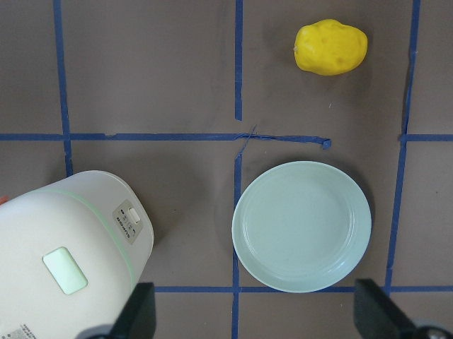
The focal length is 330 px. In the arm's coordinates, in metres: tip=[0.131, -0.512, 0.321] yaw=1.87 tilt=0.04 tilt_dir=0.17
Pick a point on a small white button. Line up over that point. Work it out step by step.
Small white button: at (132, 212)
Spot straight below the gripper: (237, 180)
Gap right in the image: about -0.133 m
Gap up in the image: about -0.025 m
Image right, in the arm's axes = (cos(yaw), sin(yaw)) = (cos(1.87), sin(1.87)) = (-0.295, 0.956)
Image up, in the arm's axes = (-sin(yaw), cos(yaw)) = (-0.956, -0.295)
Move = gap right * image right + gap up * image up = -0.133 * (-0.295, 0.956) + (-0.025) * (-0.956, -0.295) = (0.063, -0.120) m
Target = tip + move = (0.131, -0.512) + (0.063, -0.120) = (0.194, -0.632) m
Distance to move = sqrt(0.063^2 + (-0.120)^2) = 0.136 m
Lined up to begin with (within 0.02 m)? 0.136 >= 0.02, so no
